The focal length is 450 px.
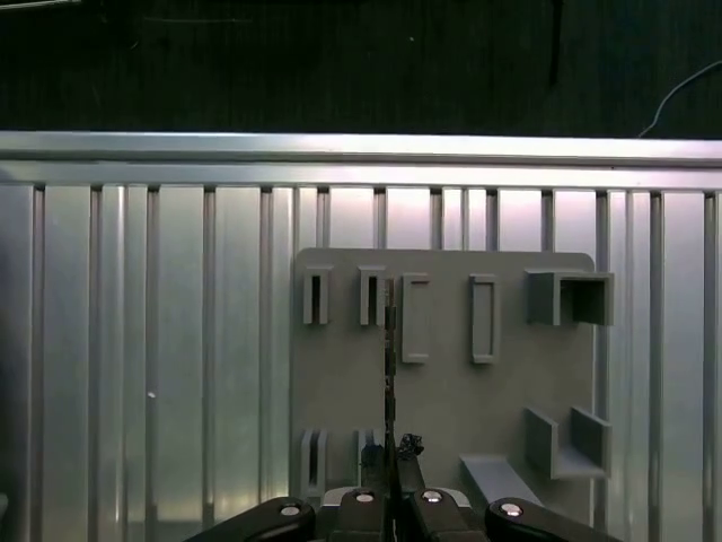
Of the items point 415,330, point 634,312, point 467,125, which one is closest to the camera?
point 415,330

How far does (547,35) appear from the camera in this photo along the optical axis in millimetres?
1142

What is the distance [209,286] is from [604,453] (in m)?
0.275

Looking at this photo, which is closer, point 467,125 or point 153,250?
point 153,250

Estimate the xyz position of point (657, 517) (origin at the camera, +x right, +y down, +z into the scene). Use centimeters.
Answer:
(21.5, 17.3, 31.9)

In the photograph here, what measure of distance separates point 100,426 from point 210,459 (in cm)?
8.0

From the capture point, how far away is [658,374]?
0.317m

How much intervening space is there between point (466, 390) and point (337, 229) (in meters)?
0.141

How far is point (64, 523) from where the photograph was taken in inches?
12.18

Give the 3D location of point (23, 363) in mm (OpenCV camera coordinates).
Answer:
(-233, 59, 306)

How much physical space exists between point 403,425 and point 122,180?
0.842 feet

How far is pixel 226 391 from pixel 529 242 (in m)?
0.236

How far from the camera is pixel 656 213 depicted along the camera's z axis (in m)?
0.320

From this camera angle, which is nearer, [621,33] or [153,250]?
[153,250]

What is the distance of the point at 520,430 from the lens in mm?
305

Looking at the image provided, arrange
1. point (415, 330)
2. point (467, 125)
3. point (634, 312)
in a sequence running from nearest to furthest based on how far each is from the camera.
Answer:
1. point (415, 330)
2. point (634, 312)
3. point (467, 125)

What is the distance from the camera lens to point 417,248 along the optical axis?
0.311 meters

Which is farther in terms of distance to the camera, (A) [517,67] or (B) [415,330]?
(A) [517,67]

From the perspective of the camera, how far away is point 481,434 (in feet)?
1.003

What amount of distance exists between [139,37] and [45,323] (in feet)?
3.614

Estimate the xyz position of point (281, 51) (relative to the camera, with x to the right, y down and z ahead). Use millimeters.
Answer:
(-199, -574, 1131)

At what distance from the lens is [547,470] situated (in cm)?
27.1

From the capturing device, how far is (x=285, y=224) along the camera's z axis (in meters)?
0.310
